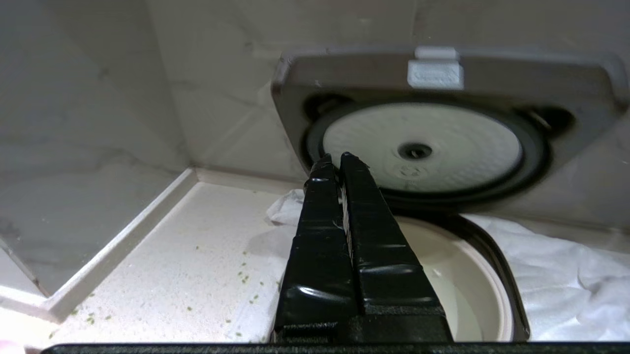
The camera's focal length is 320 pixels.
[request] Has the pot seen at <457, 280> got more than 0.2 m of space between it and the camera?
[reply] yep
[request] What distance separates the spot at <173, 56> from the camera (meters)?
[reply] approx. 0.624 m
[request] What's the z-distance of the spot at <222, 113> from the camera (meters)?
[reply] approx. 0.687 m
